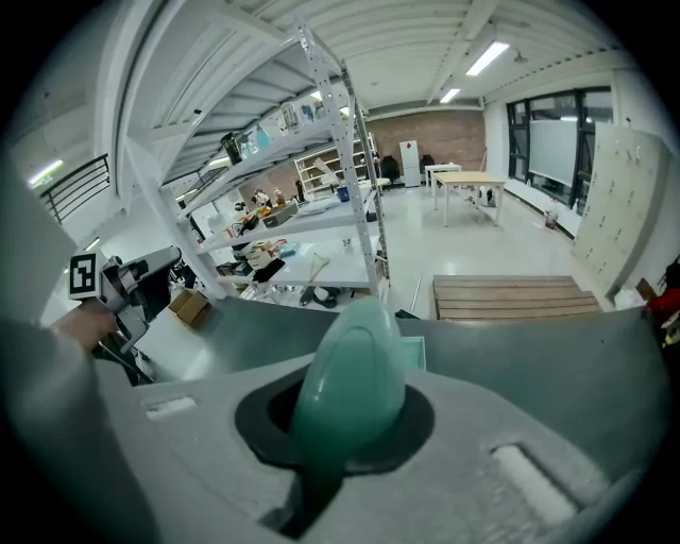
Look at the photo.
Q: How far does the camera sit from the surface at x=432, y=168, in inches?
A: Approximately 128.5 in.
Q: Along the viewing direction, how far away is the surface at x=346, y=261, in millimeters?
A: It's roughly 1182 mm from the lens.
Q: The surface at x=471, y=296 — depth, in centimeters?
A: I'd estimate 109.5 cm.
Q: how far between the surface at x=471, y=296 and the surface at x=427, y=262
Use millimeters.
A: Close to 808 mm.
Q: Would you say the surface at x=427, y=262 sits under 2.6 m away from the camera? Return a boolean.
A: true
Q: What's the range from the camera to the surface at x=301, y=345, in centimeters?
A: 108.4 cm or so.
